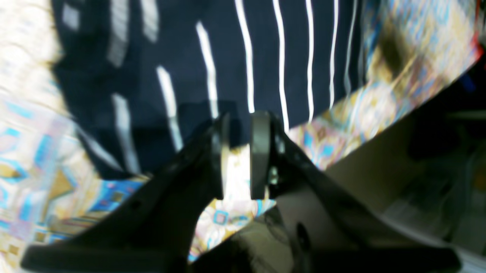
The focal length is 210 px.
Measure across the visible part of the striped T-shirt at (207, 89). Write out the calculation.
Physical span ≈ 27.7 cm
Opposite edges: (62, 89), (355, 89)
Span in the image = 355 − 62 = 293 px
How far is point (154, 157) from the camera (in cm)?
16.4
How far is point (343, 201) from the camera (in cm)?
6.3
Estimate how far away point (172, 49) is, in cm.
16.1
